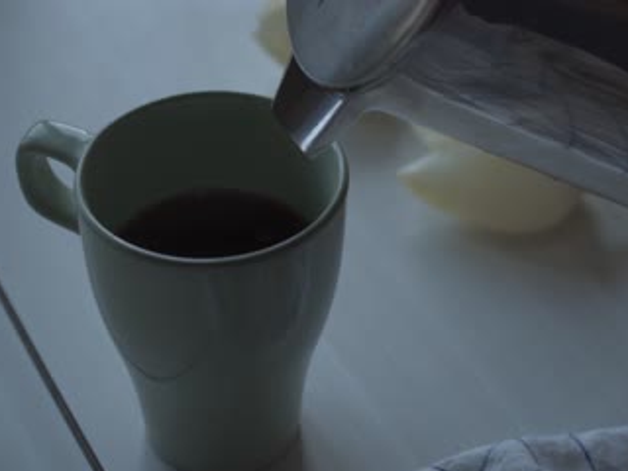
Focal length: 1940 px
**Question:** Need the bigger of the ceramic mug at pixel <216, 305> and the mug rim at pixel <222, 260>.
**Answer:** the ceramic mug

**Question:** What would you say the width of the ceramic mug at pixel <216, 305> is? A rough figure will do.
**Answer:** 88 millimeters

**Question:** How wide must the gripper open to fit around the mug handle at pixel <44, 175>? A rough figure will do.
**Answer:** 21 millimeters

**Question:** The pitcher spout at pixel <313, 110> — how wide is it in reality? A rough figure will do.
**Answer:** 24 millimeters

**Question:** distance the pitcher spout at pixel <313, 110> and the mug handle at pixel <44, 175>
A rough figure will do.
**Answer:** 125 millimeters

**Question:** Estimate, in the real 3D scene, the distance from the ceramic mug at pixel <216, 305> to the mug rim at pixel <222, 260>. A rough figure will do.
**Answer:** 20 millimeters

